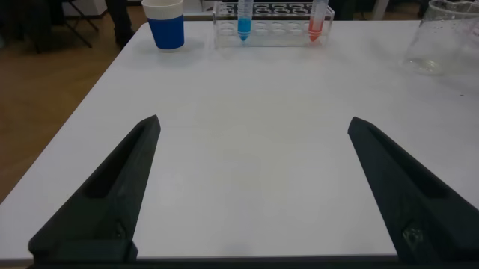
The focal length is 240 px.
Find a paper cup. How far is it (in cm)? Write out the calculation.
Location: (163, 10)
Endpoints: (149, 25), (182, 24)
Apparent size = sqrt((182 - 149)^2 + (25 - 24)^2) = 33 px
Physical size: about 6.2 cm
Depth = focal length * physical size / apparent size = 240 * 6.2 / 33 = 45.1 cm
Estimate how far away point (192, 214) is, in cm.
23.9
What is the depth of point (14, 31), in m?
2.385
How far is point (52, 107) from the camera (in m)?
1.550
